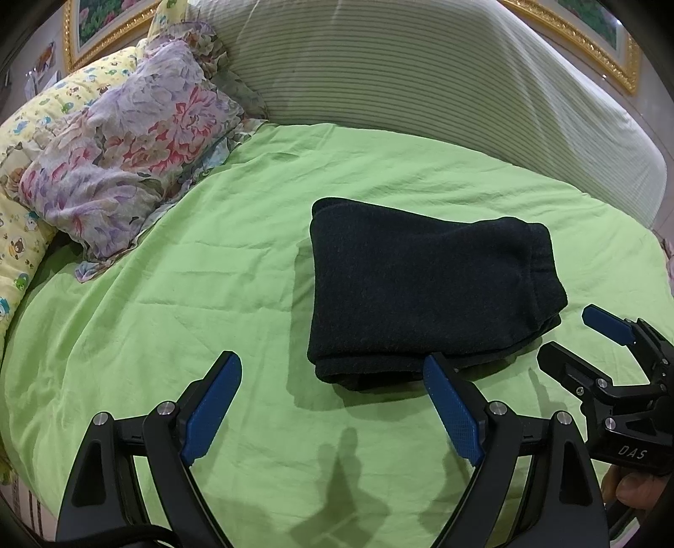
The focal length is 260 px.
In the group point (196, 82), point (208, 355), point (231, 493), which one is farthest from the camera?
point (196, 82)

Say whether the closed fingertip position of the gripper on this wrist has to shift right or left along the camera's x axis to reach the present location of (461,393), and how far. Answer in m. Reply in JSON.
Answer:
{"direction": "right", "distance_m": 0.046}

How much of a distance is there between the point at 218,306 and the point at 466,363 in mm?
236

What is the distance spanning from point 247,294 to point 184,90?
387mm

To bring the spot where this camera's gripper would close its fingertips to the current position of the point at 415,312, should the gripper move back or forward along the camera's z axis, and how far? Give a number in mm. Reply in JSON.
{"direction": "forward", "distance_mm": 52}

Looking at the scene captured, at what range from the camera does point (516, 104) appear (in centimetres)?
31.8

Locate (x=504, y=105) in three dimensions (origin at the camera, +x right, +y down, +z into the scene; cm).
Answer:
(33.1, -33.8, 32.9)

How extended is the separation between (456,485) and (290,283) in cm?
25.4

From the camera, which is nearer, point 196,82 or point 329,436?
point 329,436

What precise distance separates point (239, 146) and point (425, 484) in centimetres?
55.0

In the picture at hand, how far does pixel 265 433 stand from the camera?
0.585 feet

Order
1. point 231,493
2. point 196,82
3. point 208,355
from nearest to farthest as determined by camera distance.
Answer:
point 231,493 < point 208,355 < point 196,82

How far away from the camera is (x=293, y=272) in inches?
10.93

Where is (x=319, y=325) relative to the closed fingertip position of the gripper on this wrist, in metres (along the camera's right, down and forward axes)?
(-0.010, -0.003, 0.054)

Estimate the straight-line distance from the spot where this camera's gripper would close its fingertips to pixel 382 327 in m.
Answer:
0.056

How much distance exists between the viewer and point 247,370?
211mm

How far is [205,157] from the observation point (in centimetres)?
39.6

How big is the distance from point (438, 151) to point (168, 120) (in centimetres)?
46.4

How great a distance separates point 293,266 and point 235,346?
0.107 m

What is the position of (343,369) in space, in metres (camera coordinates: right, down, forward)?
(0.007, 0.059, 0.168)

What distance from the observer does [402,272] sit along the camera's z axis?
20.0cm

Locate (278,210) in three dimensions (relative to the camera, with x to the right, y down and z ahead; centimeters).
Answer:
(-7.3, -9.5, 33.4)

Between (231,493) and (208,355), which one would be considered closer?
(231,493)

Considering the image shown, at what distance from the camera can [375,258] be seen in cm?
20.5

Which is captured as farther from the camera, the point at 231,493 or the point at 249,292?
the point at 249,292

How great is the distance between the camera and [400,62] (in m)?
0.317

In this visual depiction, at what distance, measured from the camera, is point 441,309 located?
0.610ft
